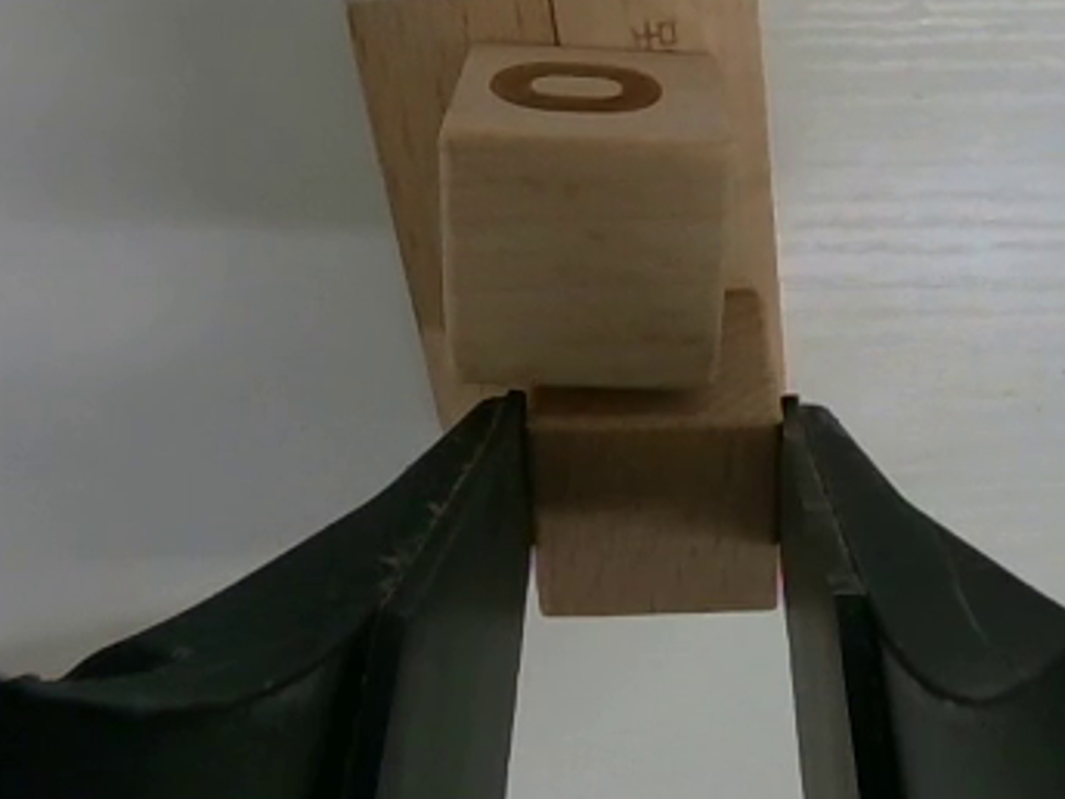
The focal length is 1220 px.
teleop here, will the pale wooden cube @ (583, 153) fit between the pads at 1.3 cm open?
No
